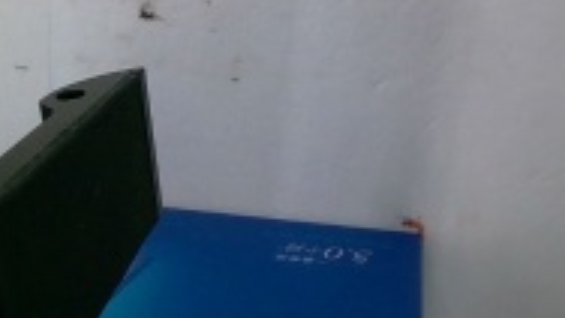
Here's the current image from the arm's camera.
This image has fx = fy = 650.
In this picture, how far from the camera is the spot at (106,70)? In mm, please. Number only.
269
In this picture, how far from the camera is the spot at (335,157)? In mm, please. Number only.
259
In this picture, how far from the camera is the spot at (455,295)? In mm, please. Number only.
264
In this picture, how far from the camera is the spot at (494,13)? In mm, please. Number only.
232
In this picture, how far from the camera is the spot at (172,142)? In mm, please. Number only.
271
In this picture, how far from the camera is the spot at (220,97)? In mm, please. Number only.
262
